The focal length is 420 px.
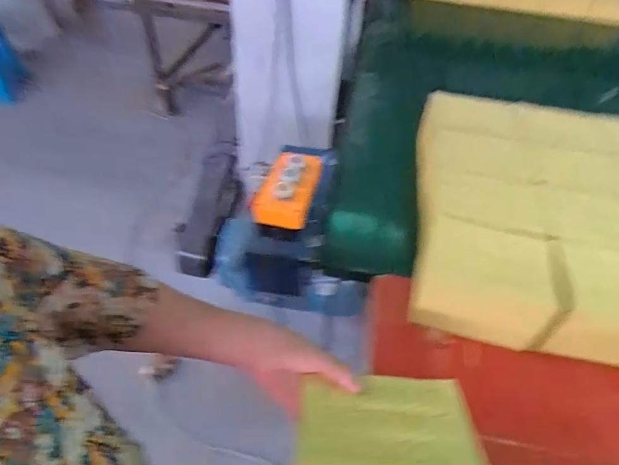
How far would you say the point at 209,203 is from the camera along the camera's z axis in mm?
1893

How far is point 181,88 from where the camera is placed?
89.02 inches

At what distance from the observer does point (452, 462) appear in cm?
35.3

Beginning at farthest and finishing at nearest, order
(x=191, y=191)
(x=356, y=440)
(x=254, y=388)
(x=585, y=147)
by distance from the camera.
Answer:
(x=191, y=191) → (x=254, y=388) → (x=585, y=147) → (x=356, y=440)

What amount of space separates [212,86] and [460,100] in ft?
5.571

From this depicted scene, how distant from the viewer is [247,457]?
121.2cm

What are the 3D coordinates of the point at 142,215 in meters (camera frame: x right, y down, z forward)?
(-0.858, -0.086, 2.134)

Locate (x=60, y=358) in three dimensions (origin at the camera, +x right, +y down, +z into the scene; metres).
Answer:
(-0.164, 0.083, 0.274)

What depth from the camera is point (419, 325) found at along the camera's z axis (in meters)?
0.597

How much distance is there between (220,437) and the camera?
1242 mm

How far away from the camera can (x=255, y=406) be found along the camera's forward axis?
1280 mm

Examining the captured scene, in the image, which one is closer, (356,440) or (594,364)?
(356,440)

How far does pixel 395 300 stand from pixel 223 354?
11.21 inches

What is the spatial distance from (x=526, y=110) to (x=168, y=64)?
189.7 centimetres

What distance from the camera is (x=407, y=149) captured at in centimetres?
116.7

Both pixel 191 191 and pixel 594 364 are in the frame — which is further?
pixel 191 191

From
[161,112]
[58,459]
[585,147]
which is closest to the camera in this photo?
[58,459]

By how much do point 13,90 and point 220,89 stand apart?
1.003 metres

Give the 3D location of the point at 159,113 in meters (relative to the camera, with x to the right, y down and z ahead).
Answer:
(-0.786, -0.624, 2.177)

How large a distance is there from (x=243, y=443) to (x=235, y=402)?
116mm

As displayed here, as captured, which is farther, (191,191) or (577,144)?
(191,191)

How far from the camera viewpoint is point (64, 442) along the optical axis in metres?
0.236

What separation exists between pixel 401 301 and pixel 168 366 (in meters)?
1.004
